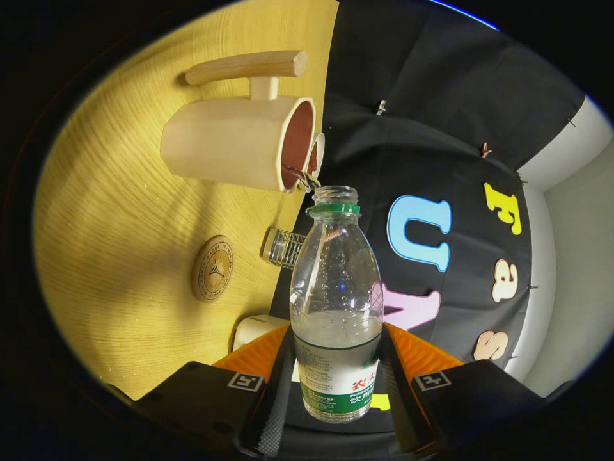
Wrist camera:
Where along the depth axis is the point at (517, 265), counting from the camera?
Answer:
Around 66.9 centimetres
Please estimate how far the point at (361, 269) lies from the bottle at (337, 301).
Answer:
Around 2.5 centimetres
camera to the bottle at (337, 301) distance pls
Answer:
Around 10.9 centimetres
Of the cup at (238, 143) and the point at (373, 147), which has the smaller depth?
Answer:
The cup at (238, 143)
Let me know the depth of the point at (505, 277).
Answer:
Around 65.3 centimetres
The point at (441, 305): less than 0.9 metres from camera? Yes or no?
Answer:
Yes
